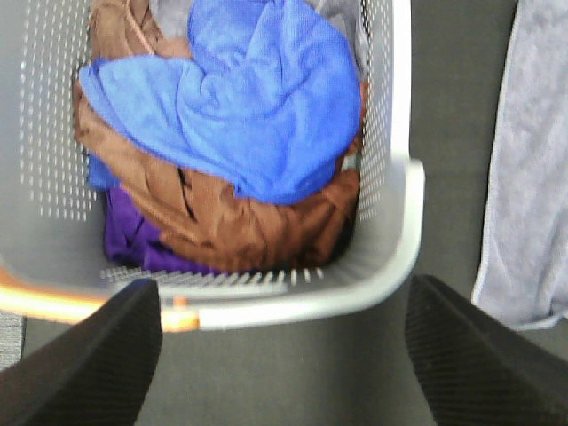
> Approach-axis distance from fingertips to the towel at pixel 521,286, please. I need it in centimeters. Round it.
About 25 centimeters.
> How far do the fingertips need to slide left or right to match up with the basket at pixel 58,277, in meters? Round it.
Left by 0.14 meters.
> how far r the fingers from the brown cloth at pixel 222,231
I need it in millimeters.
About 240 millimeters.
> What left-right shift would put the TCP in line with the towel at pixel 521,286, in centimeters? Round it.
Right by 23 centimeters.
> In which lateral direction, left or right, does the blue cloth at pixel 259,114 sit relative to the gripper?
Left.
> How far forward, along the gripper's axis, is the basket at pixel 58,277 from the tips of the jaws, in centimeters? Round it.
About 15 centimeters.
